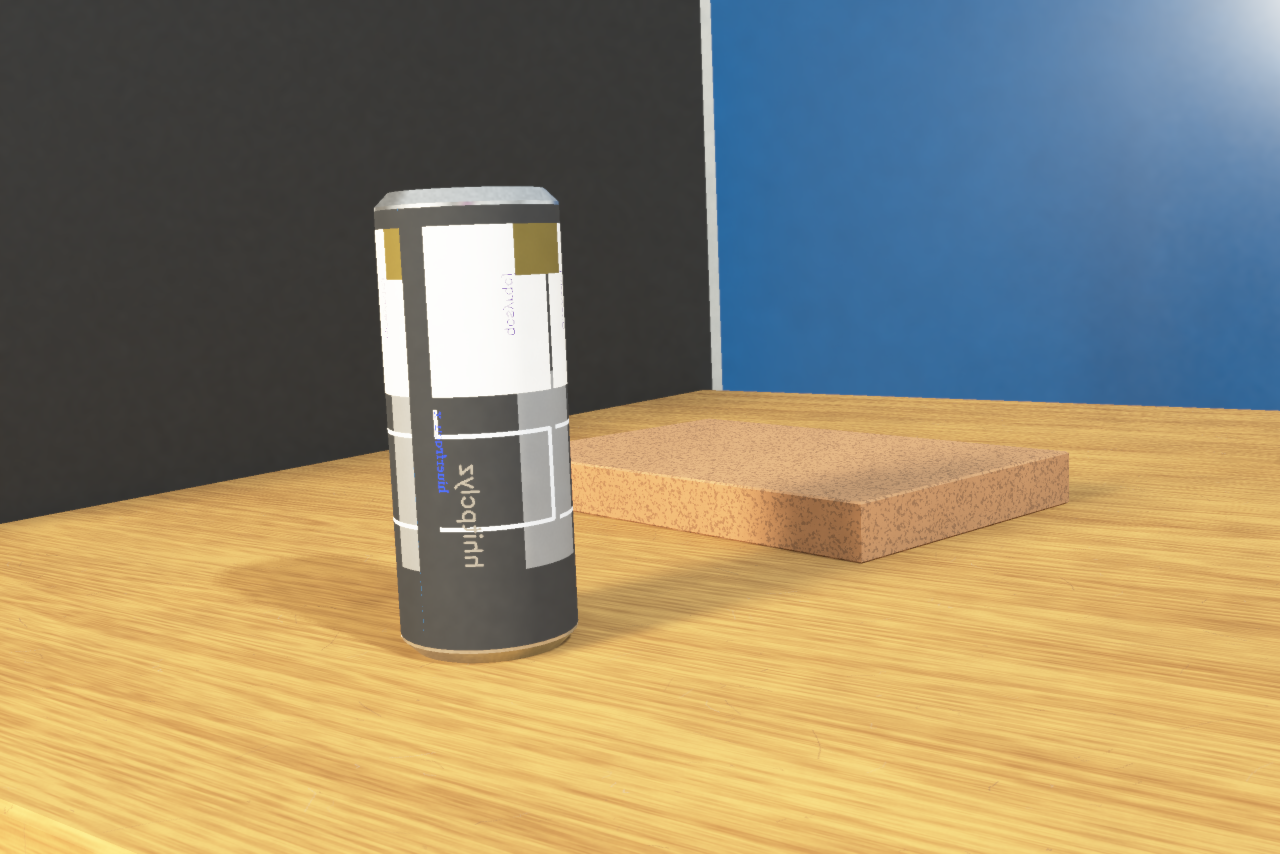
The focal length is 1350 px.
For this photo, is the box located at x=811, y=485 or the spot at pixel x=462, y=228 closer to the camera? The spot at pixel x=462, y=228.
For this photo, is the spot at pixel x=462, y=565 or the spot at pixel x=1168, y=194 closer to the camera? The spot at pixel x=462, y=565.
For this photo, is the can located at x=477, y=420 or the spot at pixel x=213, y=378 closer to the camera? The can located at x=477, y=420.
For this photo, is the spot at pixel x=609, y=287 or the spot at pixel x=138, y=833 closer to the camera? The spot at pixel x=138, y=833.
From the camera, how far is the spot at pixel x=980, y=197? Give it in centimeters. Roughly 180.1cm.
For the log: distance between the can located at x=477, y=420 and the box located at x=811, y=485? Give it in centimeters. Roughly 18.6cm.
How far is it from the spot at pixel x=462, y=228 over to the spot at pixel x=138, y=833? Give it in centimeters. Roughly 17.2cm.
